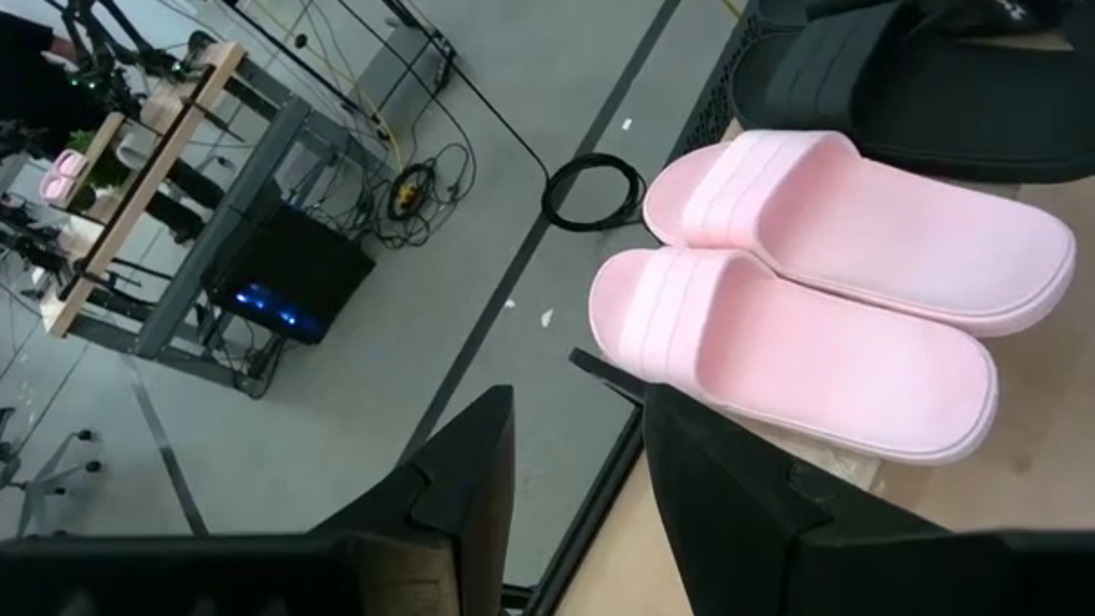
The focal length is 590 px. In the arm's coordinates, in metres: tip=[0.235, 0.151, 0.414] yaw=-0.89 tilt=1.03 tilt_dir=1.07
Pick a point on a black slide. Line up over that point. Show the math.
Black slide: at (963, 111)
Spot straight below the gripper: (811, 567)
Error right in the picture ≈ 0.146 m
Error up in the picture ≈ 0.239 m
Picture right, in the arm's axes = (cos(yaw), sin(yaw)) = (cos(-0.89), sin(-0.89)) = (0.629, -0.777)
Picture up, in the arm's axes = (-sin(yaw), cos(yaw)) = (0.777, 0.629)
Move = error right * picture right + error up * picture up = 0.146 * (0.629, -0.777) + 0.239 * (0.777, 0.629) = (0.278, 0.037) m
Goal = tip + move = (0.235, 0.151) + (0.278, 0.037) = (0.513, 0.188) m
Length of the move = sqrt(0.278^2 + 0.037^2) = 0.280 m
Lined up before the move (within 0.02 m)? 0.280 >= 0.02, so no
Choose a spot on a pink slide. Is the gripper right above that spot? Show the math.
Pink slide: at (911, 243)
Spot straight below the gripper: (811, 567)
Error right in the picture ≈ 0.093 m
Error up in the picture ≈ 0.159 m
Picture right, in the arm's axes = (cos(yaw), sin(yaw)) = (cos(-0.89), sin(-0.89)) = (0.629, -0.777)
Picture up, in the arm's axes = (-sin(yaw), cos(yaw)) = (0.777, 0.629)
Move = error right * picture right + error up * picture up = 0.093 * (0.629, -0.777) + 0.159 * (0.777, 0.629) = (0.182, 0.028) m
Goal = tip + move = (0.235, 0.151) + (0.182, 0.028) = (0.417, 0.179) m
Length of the move = sqrt(0.182^2 + 0.028^2) = 0.184 m
Lined up (within 0.02 m)? 0.184 >= 0.02, so no
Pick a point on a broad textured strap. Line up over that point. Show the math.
Broad textured strap: at (811, 89)
Spot straight below the gripper: (811, 567)
Error right in the picture ≈ 0.075 m
Error up in the picture ≈ 0.279 m
Picture right, in the arm's axes = (cos(yaw), sin(yaw)) = (cos(-0.89), sin(-0.89)) = (0.629, -0.777)
Picture up, in the arm's axes = (-sin(yaw), cos(yaw)) = (0.777, 0.629)
Move = error right * picture right + error up * picture up = 0.075 * (0.629, -0.777) + 0.279 * (0.777, 0.629) = (0.264, 0.117) m
Goal = tip + move = (0.235, 0.151) + (0.264, 0.117) = (0.499, 0.268) m
Length of the move = sqrt(0.264^2 + 0.117^2) = 0.289 m
Lined up before the move (within 0.02 m)? 0.289 >= 0.02, so no
